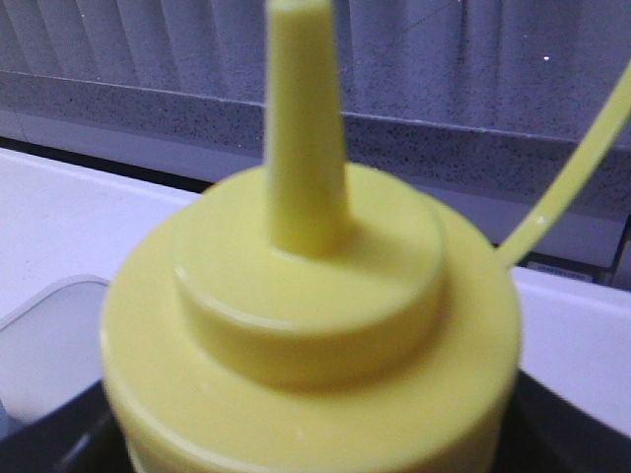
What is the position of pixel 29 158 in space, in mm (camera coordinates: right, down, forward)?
(-318, -75, 550)

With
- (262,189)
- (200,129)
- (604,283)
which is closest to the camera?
(262,189)

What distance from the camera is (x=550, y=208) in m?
0.10

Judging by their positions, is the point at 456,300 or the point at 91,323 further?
the point at 91,323

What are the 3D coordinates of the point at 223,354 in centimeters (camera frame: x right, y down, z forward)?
(-1.1, 1.5, 5.8)

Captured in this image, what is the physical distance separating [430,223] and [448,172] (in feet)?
0.85

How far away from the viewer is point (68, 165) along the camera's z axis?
0.53 metres

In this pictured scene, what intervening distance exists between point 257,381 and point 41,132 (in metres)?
0.57

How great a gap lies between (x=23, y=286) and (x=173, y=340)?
0.35 metres

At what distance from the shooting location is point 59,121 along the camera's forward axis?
1.630 ft

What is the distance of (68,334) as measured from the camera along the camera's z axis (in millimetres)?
254

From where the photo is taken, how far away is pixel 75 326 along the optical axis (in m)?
0.26

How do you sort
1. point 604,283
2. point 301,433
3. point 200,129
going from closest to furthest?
point 301,433 → point 604,283 → point 200,129

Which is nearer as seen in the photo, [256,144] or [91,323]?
[91,323]

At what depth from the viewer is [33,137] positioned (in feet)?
1.79

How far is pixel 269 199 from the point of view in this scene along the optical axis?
0.208ft

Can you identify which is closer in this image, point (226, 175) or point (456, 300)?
point (456, 300)

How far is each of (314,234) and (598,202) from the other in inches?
10.87

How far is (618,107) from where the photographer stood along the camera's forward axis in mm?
93

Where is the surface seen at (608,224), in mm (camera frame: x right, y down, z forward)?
(181, -1, 299)

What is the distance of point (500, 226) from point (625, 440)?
0.28 metres

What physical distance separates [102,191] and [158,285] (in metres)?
0.44

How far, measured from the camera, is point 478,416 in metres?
0.06
